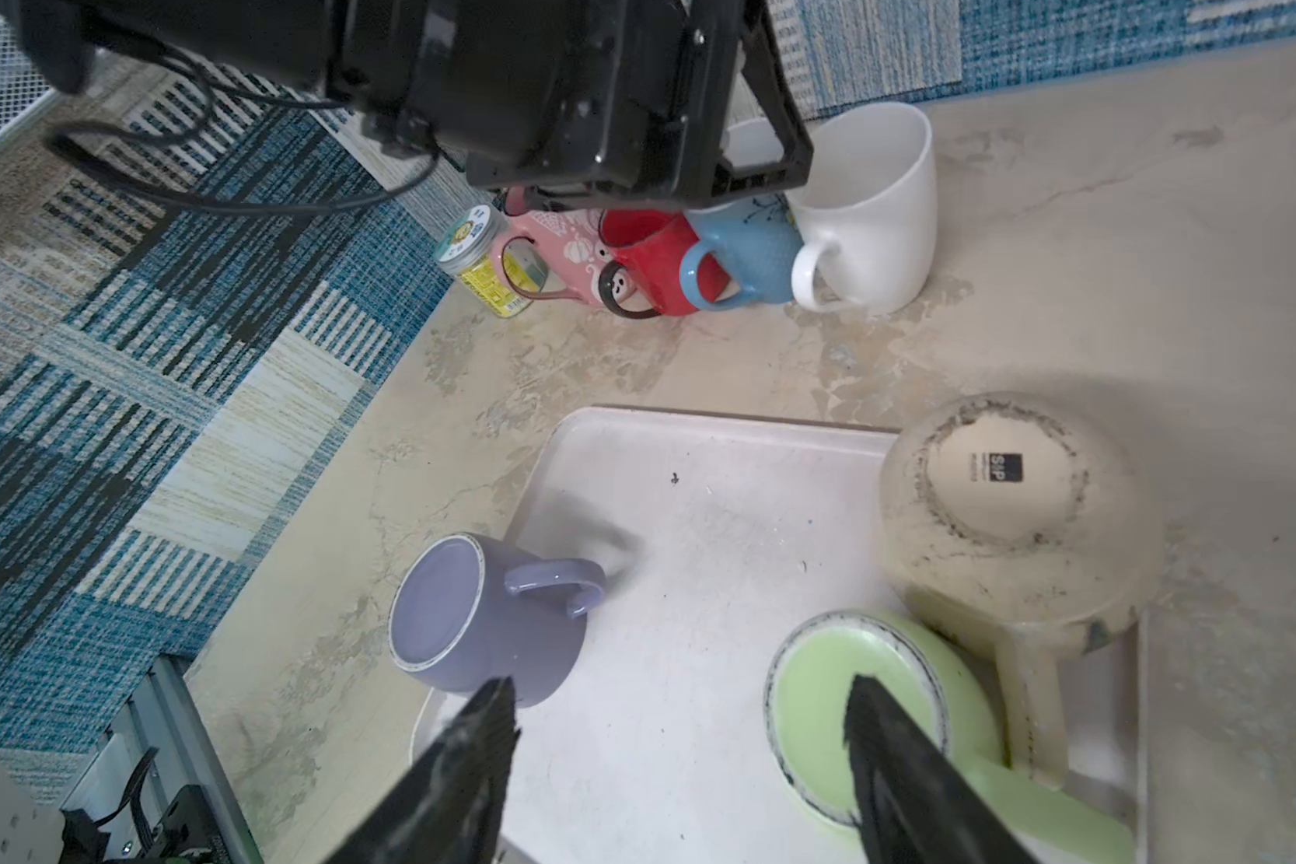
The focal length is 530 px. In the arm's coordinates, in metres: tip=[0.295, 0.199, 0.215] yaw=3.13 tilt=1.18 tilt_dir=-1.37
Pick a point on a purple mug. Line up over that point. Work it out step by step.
Purple mug: pixel (490, 610)
Going straight down, the gripper lands at: (816, 766)
Offset right in the image ≈ -0.175 m
Offset up in the image ≈ 0.079 m
Image right, in the arm's axes = (cos(yaw), sin(yaw)) = (cos(3.13), sin(3.13)) = (-1.000, 0.012)
Image up, in the arm's axes = (-sin(yaw), cos(yaw)) = (-0.012, -1.000)
Move = offset right * image right + offset up * image up = -0.175 * (-1.000, 0.012) + 0.079 * (-0.012, -1.000) = (0.174, -0.081) m
Goal = tip + move = (0.295, 0.199) + (0.174, -0.081) = (0.469, 0.118) m
Length of the move = sqrt(0.174^2 + (-0.081)^2) = 0.192 m
Already lined up (within 0.02 m)? 0.192 >= 0.02, so no
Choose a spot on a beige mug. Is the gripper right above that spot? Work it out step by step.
Beige mug: pixel (1018, 506)
Going straight down, the gripper lands at: (816, 766)
Offset right in the image ≈ 0.080 m
Offset up in the image ≈ 0.069 m
Image right, in the arm's axes = (cos(yaw), sin(yaw)) = (cos(3.13), sin(3.13)) = (-1.000, 0.012)
Image up, in the arm's axes = (-sin(yaw), cos(yaw)) = (-0.012, -1.000)
Move = offset right * image right + offset up * image up = 0.080 * (-1.000, 0.012) + 0.069 * (-0.012, -1.000) = (-0.081, -0.068) m
Goal = tip + move = (0.295, 0.199) + (-0.081, -0.068) = (0.214, 0.131) m
Length of the move = sqrt((-0.081)^2 + (-0.068)^2) = 0.106 m
Lined up (within 0.02 m)? 0.106 >= 0.02, so no
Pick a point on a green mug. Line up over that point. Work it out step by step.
Green mug: pixel (842, 645)
Going straight down, the gripper lands at: (816, 766)
Offset right in the image ≈ 0.015 m
Offset up in the image ≈ 0.031 m
Image right, in the arm's axes = (cos(yaw), sin(yaw)) = (cos(3.13), sin(3.13)) = (-1.000, 0.012)
Image up, in the arm's axes = (-sin(yaw), cos(yaw)) = (-0.012, -1.000)
Move = offset right * image right + offset up * image up = 0.015 * (-1.000, 0.012) + 0.031 * (-0.012, -1.000) = (-0.015, -0.031) m
Goal = tip + move = (0.295, 0.199) + (-0.015, -0.031) = (0.280, 0.168) m
Length of the move = sqrt((-0.015)^2 + (-0.031)^2) = 0.034 m
Already lined up (within 0.02 m)? 0.034 >= 0.02, so no
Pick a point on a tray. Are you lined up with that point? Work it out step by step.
Tray: pixel (723, 512)
Going straight down, the gripper lands at: (816, 766)
Offset right in the image ≈ -0.065 m
Offset up in the image ≈ 0.143 m
Image right, in the arm's axes = (cos(yaw), sin(yaw)) = (cos(3.13), sin(3.13)) = (-1.000, 0.012)
Image up, in the arm's axes = (-sin(yaw), cos(yaw)) = (-0.012, -1.000)
Move = offset right * image right + offset up * image up = -0.065 * (-1.000, 0.012) + 0.143 * (-0.012, -1.000) = (0.063, -0.144) m
Goal = tip + move = (0.295, 0.199) + (0.063, -0.144) = (0.358, 0.055) m
Length of the move = sqrt(0.063^2 + (-0.144)^2) = 0.157 m
Lined up (within 0.02 m)? 0.157 >= 0.02, so no
